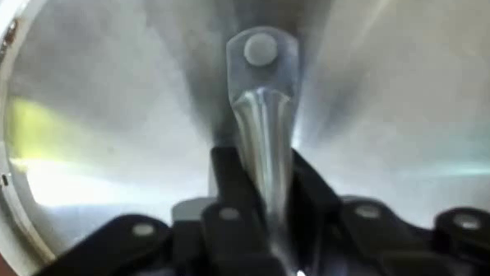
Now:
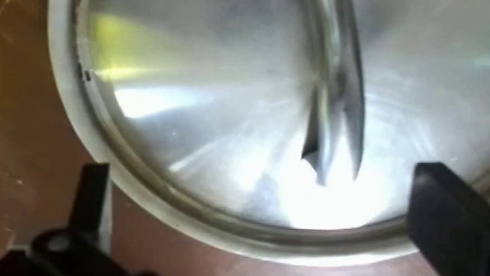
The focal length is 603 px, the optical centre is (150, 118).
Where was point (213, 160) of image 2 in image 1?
hidden
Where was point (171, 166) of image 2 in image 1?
hidden
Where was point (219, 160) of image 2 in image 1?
hidden
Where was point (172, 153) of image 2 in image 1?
hidden
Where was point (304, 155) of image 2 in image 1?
hidden
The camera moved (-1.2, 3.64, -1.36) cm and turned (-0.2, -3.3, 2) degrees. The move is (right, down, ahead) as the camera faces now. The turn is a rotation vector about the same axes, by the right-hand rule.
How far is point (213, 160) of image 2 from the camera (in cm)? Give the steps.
Match in image 1: hidden, so can't triangulate
Depth ≈ 22.9 cm
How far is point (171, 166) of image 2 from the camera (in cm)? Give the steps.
Match in image 1: hidden, so can't triangulate
Depth ≈ 23.1 cm
